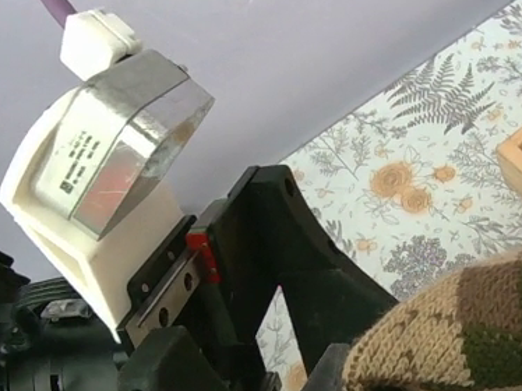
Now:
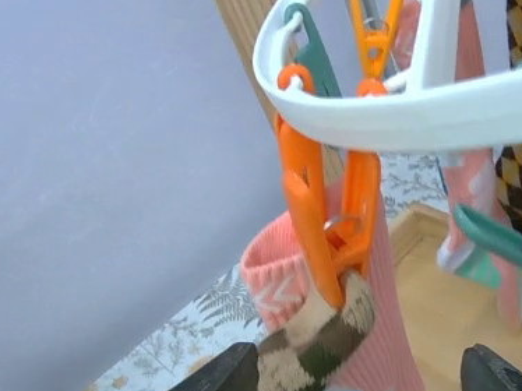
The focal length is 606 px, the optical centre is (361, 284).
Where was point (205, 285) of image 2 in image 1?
[397, 75]
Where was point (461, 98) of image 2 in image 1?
out of view
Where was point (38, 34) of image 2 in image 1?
out of view
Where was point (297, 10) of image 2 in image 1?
out of view
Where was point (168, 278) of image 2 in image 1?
[356, 60]
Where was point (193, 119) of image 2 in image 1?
out of view
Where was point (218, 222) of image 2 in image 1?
out of view
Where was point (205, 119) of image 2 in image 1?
out of view
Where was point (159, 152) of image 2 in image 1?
out of view
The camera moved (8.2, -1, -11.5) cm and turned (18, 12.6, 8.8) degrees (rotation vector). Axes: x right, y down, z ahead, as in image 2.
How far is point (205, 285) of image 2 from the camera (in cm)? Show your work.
Match in image 1: (397, 75)
Lens distortion: small
With the camera's turn undone = (397, 75) rotated by (-18, -12.6, -8.8) degrees = (247, 279)
Shift in x = 247 - 205 = 42 px
Pixels from centre = 247 - 361 = -114 px
Depth = (focal length × move right - pixels from centre × move ahead) / shift = (606 × 8.2 - (-114) × (-11.5)) / 42 = (4969.2 - 1311) / 42 = 3658.2 / 42 = 87.1 cm
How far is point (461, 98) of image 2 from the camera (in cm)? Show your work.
Match in image 1: out of view, so can't triangulate
Depth by eye ≈ 13.2 cm
